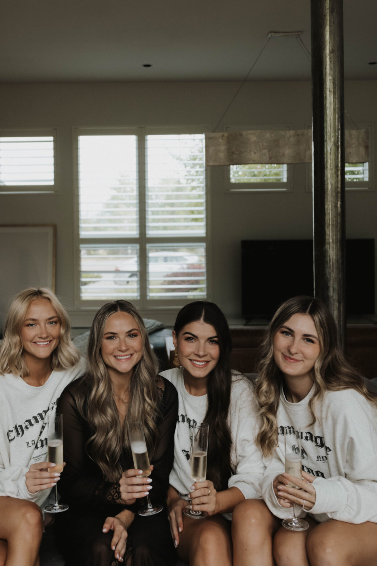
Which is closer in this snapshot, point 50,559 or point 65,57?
point 50,559

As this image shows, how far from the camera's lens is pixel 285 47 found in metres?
5.70

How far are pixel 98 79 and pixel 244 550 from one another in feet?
19.9

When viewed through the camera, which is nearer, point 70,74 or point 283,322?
point 283,322

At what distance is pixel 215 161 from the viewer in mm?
4220

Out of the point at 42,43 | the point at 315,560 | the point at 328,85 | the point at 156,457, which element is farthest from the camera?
the point at 42,43

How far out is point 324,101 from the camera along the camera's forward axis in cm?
281

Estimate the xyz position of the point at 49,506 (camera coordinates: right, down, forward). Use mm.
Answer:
(-431, 686, 1932)

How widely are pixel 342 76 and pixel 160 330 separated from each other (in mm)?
2824

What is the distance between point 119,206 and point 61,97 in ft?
4.85

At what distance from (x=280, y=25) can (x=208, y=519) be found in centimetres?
426

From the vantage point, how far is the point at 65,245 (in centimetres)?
714

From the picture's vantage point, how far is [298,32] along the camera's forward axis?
5238mm

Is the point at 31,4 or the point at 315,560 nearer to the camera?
the point at 315,560

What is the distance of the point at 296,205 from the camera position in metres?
7.26

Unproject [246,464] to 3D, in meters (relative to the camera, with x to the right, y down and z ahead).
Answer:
(0.18, 0.57, 2.02)

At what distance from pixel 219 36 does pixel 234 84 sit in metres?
1.85

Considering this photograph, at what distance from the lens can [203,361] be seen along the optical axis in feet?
6.68

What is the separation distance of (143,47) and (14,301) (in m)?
4.12

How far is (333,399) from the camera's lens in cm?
193

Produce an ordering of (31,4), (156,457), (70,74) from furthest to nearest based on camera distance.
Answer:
1. (70,74)
2. (31,4)
3. (156,457)

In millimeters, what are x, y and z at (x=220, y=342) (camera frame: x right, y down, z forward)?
(104, 192, 2055)

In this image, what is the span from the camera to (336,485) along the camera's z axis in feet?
5.88
